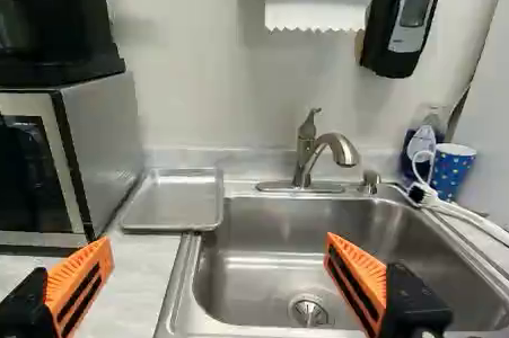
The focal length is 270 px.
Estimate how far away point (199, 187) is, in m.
0.83
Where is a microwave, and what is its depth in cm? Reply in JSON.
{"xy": [49, 157], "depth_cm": 44.3}
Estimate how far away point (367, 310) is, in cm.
13.0
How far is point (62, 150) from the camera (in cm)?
43.5
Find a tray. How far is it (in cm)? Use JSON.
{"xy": [176, 199], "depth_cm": 76.7}
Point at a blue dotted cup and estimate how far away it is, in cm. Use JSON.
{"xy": [452, 158], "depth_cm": 65.8}
